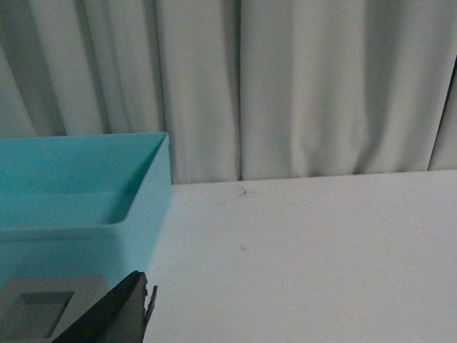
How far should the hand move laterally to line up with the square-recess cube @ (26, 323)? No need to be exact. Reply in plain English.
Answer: To line the gripper up with the square-recess cube @ (26, 323), it needs to move 21 cm left.
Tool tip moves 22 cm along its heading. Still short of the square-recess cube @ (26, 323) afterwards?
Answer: No.
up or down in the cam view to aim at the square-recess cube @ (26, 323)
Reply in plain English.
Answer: In my own camera frame, to point at the square-recess cube @ (26, 323) I have to go down.
